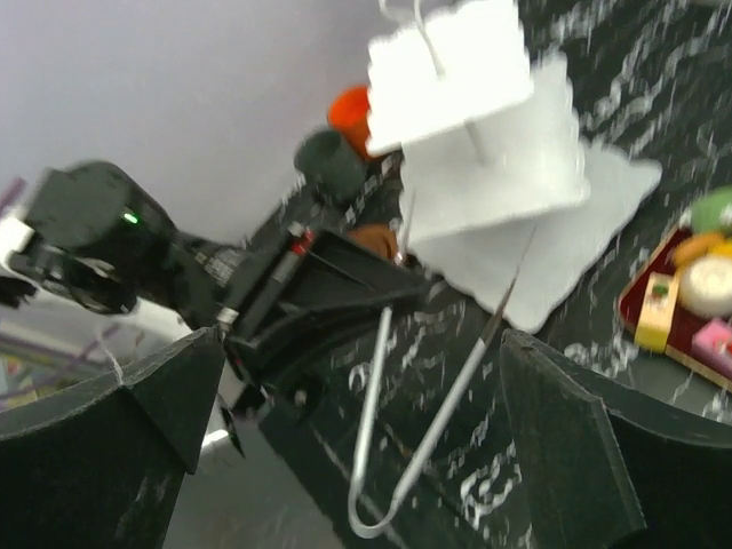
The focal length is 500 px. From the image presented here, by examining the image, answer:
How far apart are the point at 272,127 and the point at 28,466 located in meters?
0.867

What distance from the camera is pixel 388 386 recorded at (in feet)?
2.056

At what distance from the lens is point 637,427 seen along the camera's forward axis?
0.230 feet

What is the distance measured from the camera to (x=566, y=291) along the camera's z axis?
1.784ft

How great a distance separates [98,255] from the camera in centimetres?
29.1

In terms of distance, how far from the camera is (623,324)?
0.514 meters

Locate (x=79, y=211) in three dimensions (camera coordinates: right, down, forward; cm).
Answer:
(-16.3, -3.6, 28.6)

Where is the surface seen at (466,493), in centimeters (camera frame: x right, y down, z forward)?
(10.7, 23.4, 52.2)

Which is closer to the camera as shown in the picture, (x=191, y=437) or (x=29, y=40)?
(x=191, y=437)

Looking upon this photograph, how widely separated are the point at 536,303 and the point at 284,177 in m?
0.561

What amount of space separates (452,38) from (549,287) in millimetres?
289

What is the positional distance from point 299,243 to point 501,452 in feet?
1.121

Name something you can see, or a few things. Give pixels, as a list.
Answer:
- brown saucer [373,240]

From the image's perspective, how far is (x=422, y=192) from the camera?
1.819 ft

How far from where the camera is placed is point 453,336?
611mm

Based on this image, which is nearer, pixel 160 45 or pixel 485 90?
pixel 485 90

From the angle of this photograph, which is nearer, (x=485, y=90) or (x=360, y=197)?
(x=485, y=90)

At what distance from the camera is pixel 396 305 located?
1.066 feet
